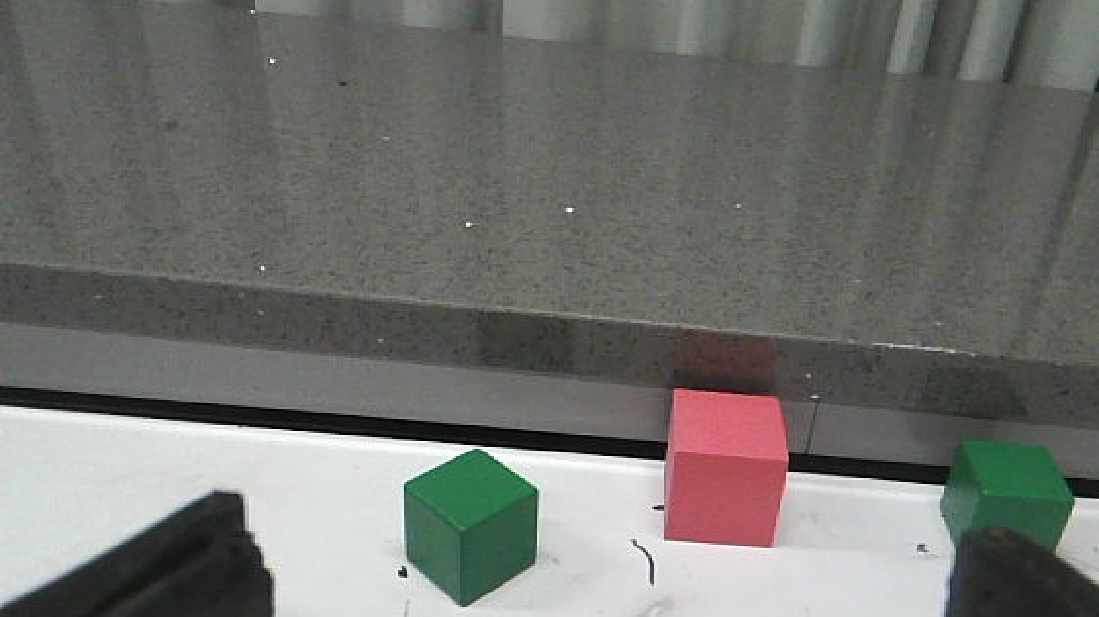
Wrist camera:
Could you tell me the width of the pink cube near x=729, y=445 (millimetres)? Number only.
Answer: 61
Could you tell me the width of the green cube near x=473, y=508 (millimetres)? Number only.
Answer: 72
Compute the norm of the vector from the pink cube near x=729, y=445 to the green cube near x=473, y=508. Report lengths in millimetres. Number only.
Answer: 135
what is distance of the pink cube near x=729, y=445 to the camera
Report lengths in millimetres. Number only.
Answer: 496
